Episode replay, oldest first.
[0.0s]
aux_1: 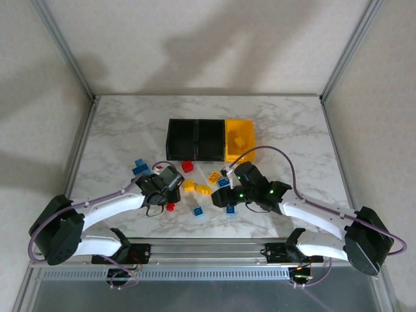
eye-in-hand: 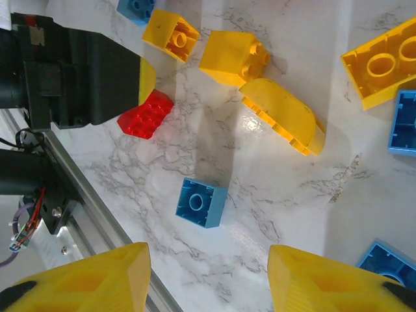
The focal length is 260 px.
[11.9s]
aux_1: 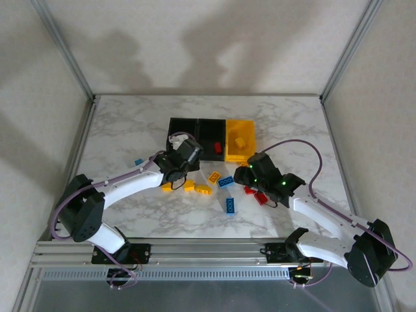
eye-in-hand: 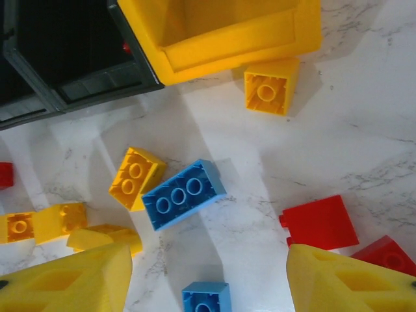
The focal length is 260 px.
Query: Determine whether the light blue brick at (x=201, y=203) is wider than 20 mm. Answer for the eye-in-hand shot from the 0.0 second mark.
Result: Yes
